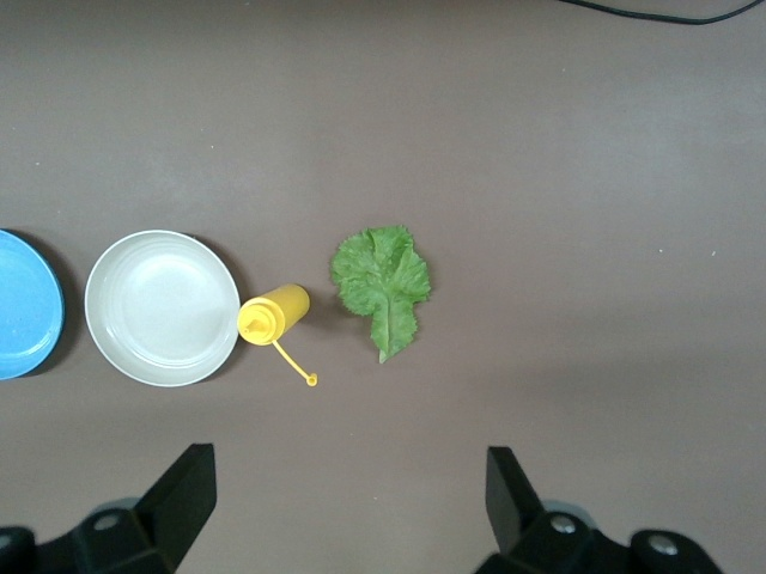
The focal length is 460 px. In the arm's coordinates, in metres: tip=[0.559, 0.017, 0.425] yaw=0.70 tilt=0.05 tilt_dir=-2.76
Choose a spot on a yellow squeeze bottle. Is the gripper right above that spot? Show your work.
Yellow squeeze bottle: at (273, 316)
Where the gripper would land: (388, 303)
Offset right in the image ≈ -0.107 m
Offset up in the image ≈ 0.006 m (measured parallel to the ground, though from here the point appears below the landing spot)
Image right, in the arm's axes = (cos(yaw), sin(yaw)) = (cos(0.70), sin(0.70)) = (0.765, 0.644)
Image up, in the arm's axes = (-sin(yaw), cos(yaw)) = (-0.644, 0.765)
Move = offset right · image right + offset up · image up = -0.107 · (0.765, 0.644) + 0.006 · (-0.644, 0.765) = (-0.086, -0.064) m
New position = tip + move = (0.559, 0.017) + (-0.086, -0.064) = (0.473, -0.047) m
Length of the move = √((-0.086)² + (-0.064)²) = 0.107 m
Lined up (within 0.02 m)? 0.107 ≥ 0.02, so no
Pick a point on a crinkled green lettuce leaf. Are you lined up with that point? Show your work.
Crinkled green lettuce leaf: at (383, 285)
Where the gripper would land: (388, 303)
Offset right in the image ≈ -0.006 m
Offset up in the image ≈ 0.023 m
Image right, in the arm's axes = (cos(yaw), sin(yaw)) = (cos(0.70), sin(0.70)) = (0.765, 0.644)
Image up, in the arm's axes = (-sin(yaw), cos(yaw)) = (-0.644, 0.765)
Move = offset right · image right + offset up · image up = -0.006 · (0.765, 0.644) + 0.023 · (-0.644, 0.765) = (-0.019, 0.014) m
New position = tip + move = (0.559, 0.017) + (-0.019, 0.014) = (0.540, 0.031) m
Length of the move = √((-0.019)² + 0.014²) = 0.024 m
Lined up (within 0.02 m)? 0.024 ≥ 0.02, so no
